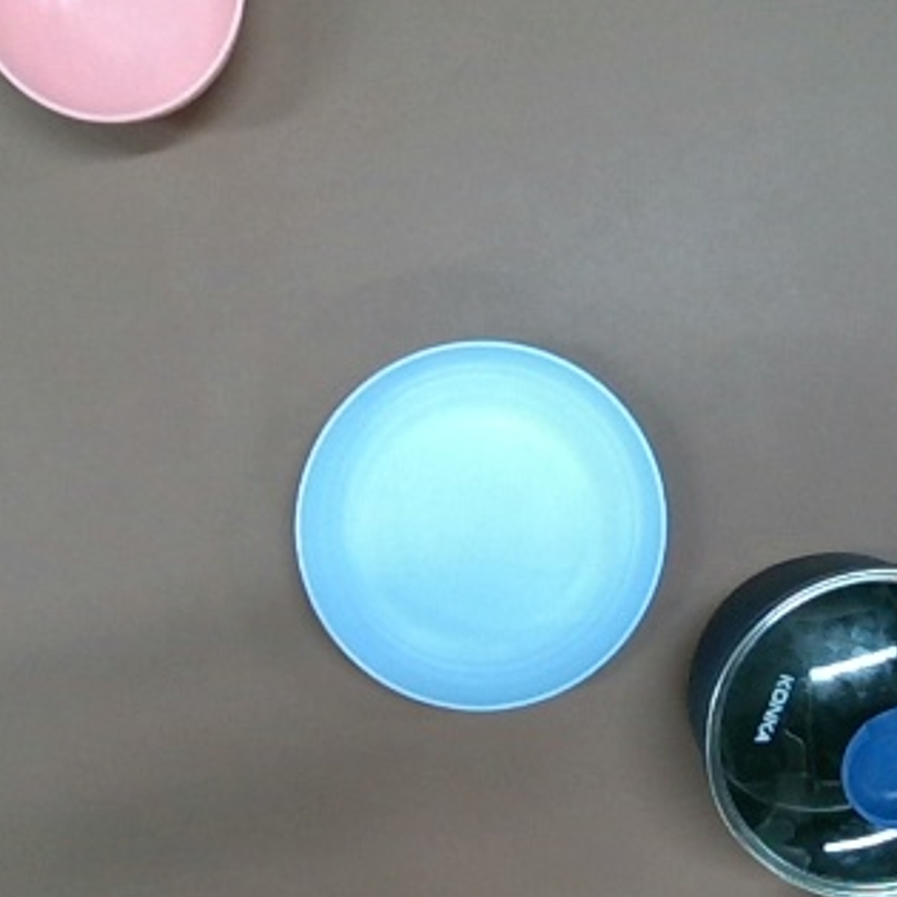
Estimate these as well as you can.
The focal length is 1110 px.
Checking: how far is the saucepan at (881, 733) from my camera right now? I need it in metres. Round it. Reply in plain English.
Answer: The range from the camera to the saucepan at (881, 733) is 0.49 metres.
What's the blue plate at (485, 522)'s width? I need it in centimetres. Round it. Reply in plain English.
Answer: The breadth of the blue plate at (485, 522) is about 20 centimetres.
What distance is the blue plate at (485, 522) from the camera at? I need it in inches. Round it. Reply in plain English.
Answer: The z-distance from the camera to the blue plate at (485, 522) is 24 inches.
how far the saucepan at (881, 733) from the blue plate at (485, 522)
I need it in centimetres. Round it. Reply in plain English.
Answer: Going straight from the saucepan at (881, 733) to the blue plate at (485, 522) covers 24 centimetres.
